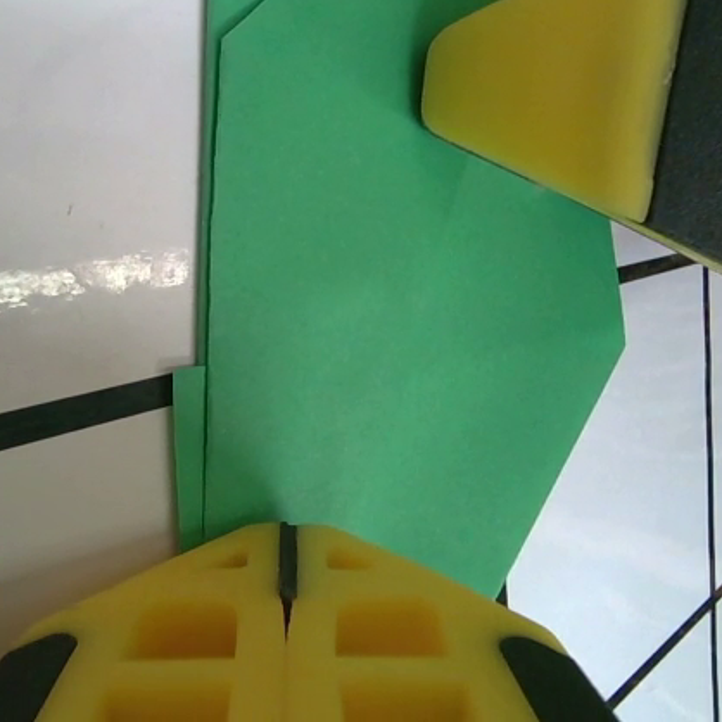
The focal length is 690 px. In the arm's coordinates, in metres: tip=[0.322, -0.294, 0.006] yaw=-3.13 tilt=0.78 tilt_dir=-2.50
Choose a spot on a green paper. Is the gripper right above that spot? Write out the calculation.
Green paper: pixel (415, 337)
Where the gripper would land: (273, 553)
Offset right in the image ≈ 0.028 m
Offset up in the image ≈ 0.030 m
Image right, in the arm's axes = (cos(yaw), sin(yaw)) = (cos(-3.13), sin(-3.13)) = (-1.000, -0.012)
Image up, in the arm's axes = (-sin(yaw), cos(yaw)) = (0.012, -1.000)
Move = offset right × image right + offset up × image up = 0.028 × (-1.000, -0.012) + 0.030 × (0.012, -1.000) = (-0.028, -0.030) m
Goal = tip + move = (0.322, -0.294) + (-0.028, -0.030) = (0.294, -0.324) m
Distance to move = √((-0.028)² + (-0.030)²) = 0.041 m
Lined up (within 0.02 m)? 0.041 ≥ 0.02, so no
